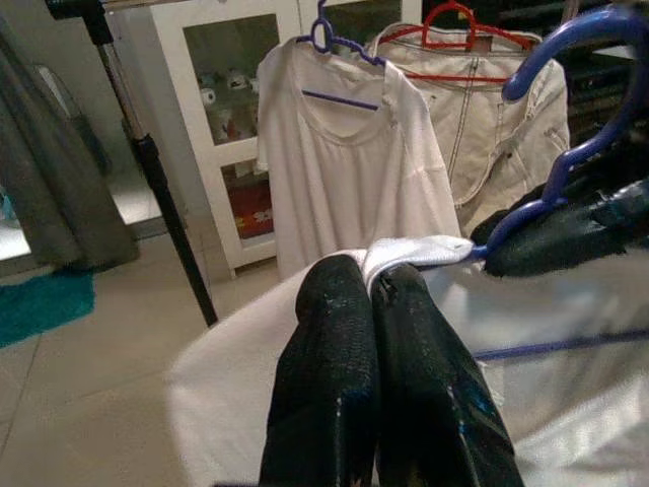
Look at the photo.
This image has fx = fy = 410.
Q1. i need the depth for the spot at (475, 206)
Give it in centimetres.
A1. 78 centimetres.

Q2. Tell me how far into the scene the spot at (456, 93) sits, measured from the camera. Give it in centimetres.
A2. 73 centimetres.

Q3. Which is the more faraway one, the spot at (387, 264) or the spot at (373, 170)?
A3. The spot at (373, 170).

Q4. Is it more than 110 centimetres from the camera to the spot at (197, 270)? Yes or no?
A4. No.

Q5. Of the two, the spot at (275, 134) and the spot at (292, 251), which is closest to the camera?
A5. The spot at (275, 134).

